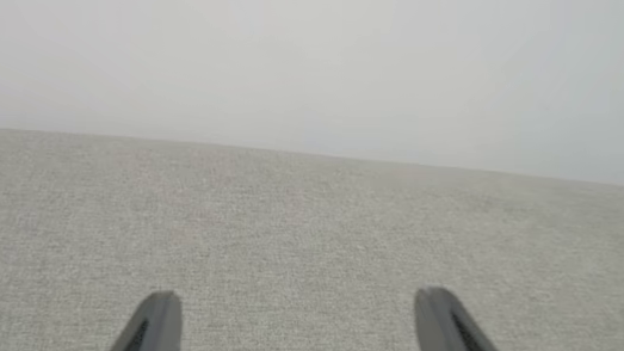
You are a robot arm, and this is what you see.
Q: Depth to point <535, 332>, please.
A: 31.3 cm
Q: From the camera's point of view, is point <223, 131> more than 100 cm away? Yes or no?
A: no
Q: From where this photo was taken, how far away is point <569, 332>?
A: 31.8 cm
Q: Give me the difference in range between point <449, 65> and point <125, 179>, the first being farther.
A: 28.3 cm
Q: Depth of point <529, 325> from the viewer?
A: 31.8 cm
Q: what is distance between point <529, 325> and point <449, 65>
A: 42.1 cm
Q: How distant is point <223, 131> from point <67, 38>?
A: 18.5 cm
